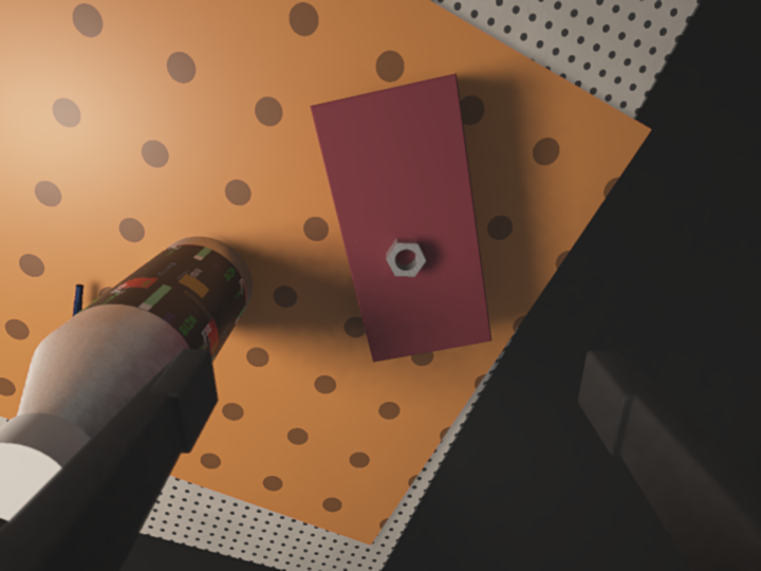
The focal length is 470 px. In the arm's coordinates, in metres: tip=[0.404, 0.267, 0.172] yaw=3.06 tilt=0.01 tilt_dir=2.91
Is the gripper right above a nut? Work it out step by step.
Nut: pixel (405, 268)
Spot straight below the gripper: (389, 247)
Offset right in the picture ≈ 0.008 m
Offset up in the picture ≈ -0.009 m
Picture right, in the arm's axes = (cos(yaw), sin(yaw)) = (cos(3.06), sin(3.06)) = (-0.997, 0.082)
Picture up, in the arm's axes = (-sin(yaw), cos(yaw)) = (-0.082, -0.997)
Move = offset right × picture right + offset up × picture up = 0.008 × (-0.997, 0.082) + (-0.009) × (-0.082, -0.997) = (-0.007, 0.010) m
Target = tip + move = (0.404, 0.267) + (-0.007, 0.010) = (0.397, 0.277) m
Distance to move = √((-0.007)² + 0.010²) = 0.012 m
Lined up (within 0.02 m)? 0.012 < 0.02, so yes
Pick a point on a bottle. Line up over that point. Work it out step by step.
Bottle: pixel (117, 356)
Spot straight below the gripper: (389, 247)
Offset right in the picture ≈ -0.093 m
Offset up in the picture ≈ -0.014 m
Picture right, in the arm's axes = (cos(yaw), sin(yaw)) = (cos(3.06), sin(3.06)) = (-0.997, 0.082)
Picture up, in the arm's axes = (-sin(yaw), cos(yaw)) = (-0.082, -0.997)
Move = offset right × picture right + offset up × picture up = -0.093 × (-0.997, 0.082) + (-0.014) × (-0.082, -0.997) = (0.094, 0.006) m
Target = tip + move = (0.404, 0.267) + (0.094, 0.006) = (0.498, 0.273) m
Distance to move = √(0.094² + 0.006²) = 0.094 m
Lined up before the move (within 0.02 m)? 0.094 ≥ 0.02, so no
